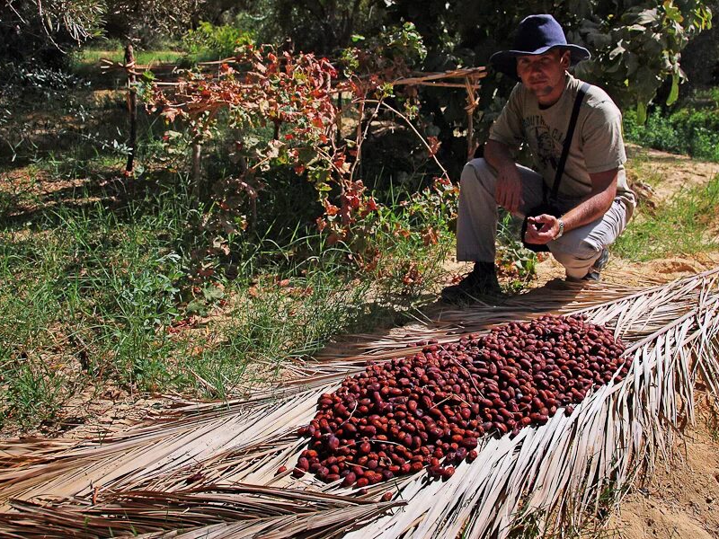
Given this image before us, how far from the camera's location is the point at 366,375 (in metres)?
2.63

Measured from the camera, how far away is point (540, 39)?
128 inches

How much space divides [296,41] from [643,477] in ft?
25.9

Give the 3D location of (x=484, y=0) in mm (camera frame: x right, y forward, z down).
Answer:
(915, 5121, -1963)

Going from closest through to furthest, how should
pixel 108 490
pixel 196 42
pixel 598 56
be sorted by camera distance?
pixel 108 490 < pixel 598 56 < pixel 196 42

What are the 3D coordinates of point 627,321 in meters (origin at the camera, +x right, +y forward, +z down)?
(1.21, 3.15, 0.23)

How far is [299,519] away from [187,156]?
396 centimetres

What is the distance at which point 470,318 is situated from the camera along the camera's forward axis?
325 centimetres

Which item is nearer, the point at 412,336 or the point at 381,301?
the point at 412,336

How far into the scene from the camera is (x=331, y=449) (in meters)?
2.25

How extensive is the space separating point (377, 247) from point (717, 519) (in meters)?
2.27

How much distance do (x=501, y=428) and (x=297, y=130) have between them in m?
2.06

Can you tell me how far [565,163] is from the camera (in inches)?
140

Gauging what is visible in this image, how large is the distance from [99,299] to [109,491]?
1.57 m

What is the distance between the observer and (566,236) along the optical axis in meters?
3.42

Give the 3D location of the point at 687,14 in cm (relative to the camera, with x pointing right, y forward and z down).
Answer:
(217, 463, -169)

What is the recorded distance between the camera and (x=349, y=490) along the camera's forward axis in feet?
6.89

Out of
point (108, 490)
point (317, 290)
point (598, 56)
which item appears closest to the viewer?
point (108, 490)

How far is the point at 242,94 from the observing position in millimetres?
3781

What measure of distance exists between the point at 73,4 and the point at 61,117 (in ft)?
10.5

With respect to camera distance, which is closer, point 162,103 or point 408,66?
point 162,103

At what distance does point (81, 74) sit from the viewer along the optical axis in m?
8.95

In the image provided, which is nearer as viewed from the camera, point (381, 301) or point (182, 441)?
point (182, 441)
